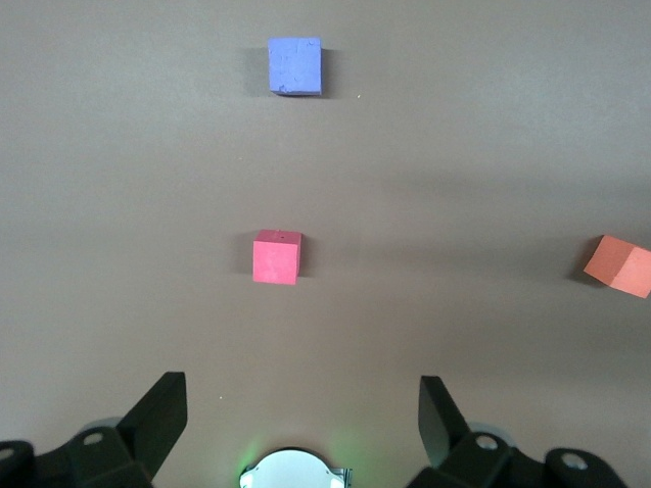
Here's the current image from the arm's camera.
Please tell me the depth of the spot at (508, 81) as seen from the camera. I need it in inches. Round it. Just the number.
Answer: 21
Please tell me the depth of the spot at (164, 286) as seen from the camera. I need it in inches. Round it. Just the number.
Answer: 24
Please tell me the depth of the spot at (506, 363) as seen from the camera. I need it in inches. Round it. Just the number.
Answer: 25
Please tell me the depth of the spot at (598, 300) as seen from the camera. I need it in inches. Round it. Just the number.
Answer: 24
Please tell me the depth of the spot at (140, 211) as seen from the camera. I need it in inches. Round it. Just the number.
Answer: 23
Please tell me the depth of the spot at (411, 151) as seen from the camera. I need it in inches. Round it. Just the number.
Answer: 22
